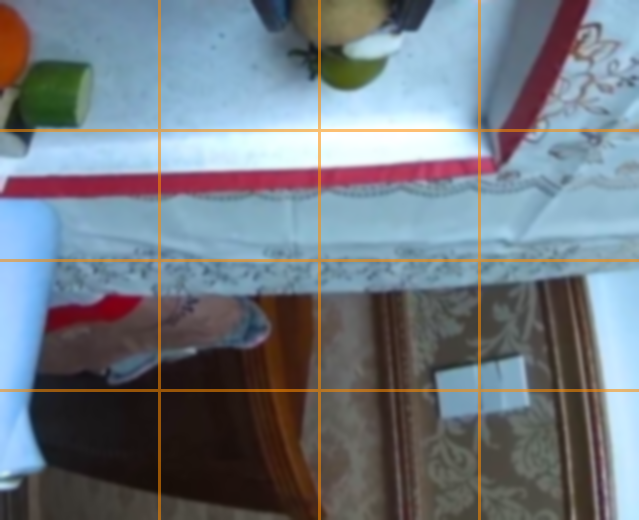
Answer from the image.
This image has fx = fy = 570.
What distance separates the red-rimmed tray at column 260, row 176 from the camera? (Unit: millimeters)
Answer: 327 millimeters
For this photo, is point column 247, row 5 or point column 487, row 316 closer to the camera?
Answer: point column 247, row 5
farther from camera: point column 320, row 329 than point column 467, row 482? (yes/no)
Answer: yes
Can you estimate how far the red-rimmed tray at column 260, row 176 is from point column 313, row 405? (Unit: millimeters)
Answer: 1078 millimeters
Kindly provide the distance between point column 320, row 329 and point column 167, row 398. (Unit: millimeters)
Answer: 498 millimeters
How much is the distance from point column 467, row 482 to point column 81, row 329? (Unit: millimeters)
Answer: 932 millimeters
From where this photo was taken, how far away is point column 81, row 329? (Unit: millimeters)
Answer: 1311 millimeters
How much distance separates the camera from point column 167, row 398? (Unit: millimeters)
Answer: 1512 millimeters
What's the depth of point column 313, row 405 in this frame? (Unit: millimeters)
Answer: 1331 millimeters
